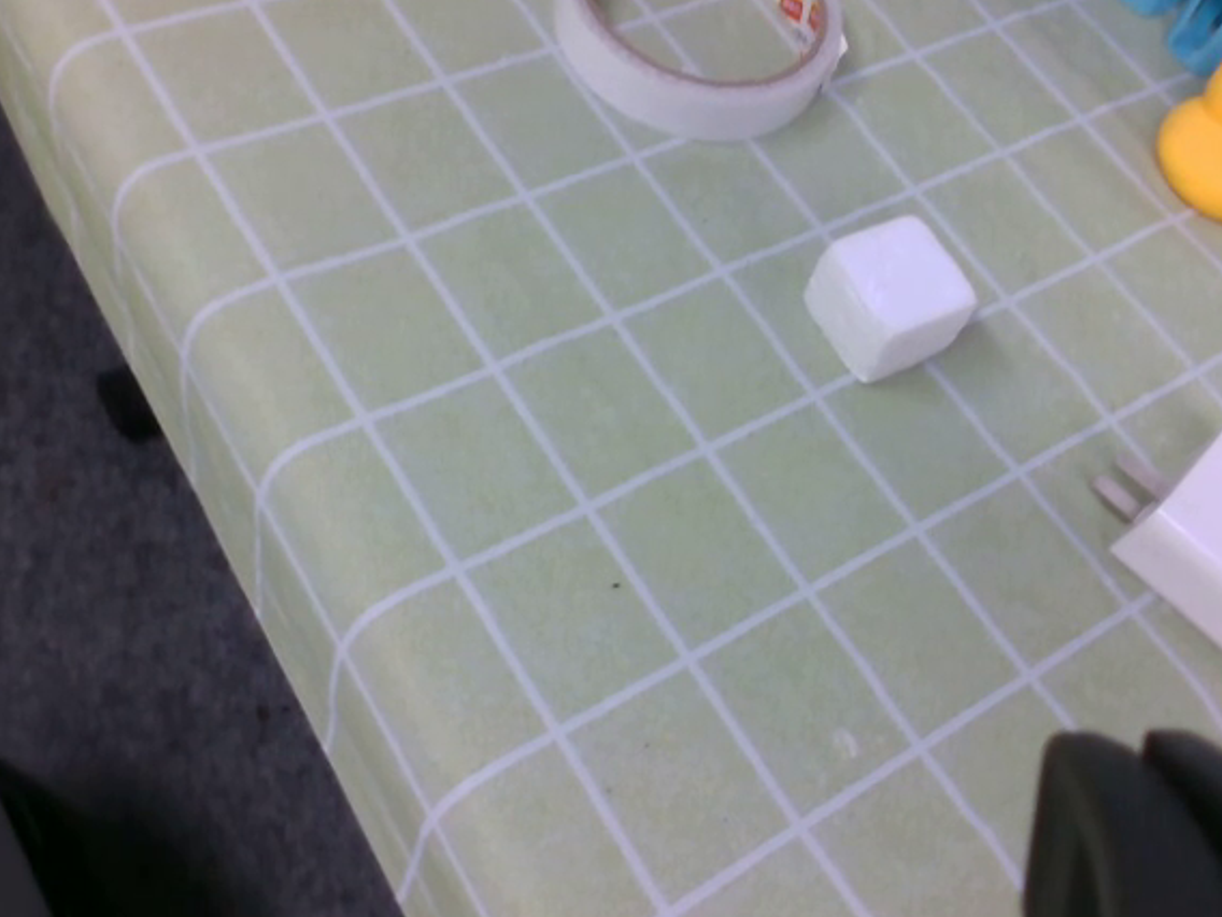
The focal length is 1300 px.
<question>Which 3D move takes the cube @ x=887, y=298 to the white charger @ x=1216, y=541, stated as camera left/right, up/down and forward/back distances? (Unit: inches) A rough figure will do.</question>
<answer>right by 3, down by 3, back by 1</answer>
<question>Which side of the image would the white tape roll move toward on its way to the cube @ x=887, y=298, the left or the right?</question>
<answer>right</answer>
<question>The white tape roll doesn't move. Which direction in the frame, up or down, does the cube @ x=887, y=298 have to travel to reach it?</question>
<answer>up</answer>
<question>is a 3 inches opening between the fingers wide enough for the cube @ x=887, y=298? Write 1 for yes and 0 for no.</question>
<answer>1</answer>
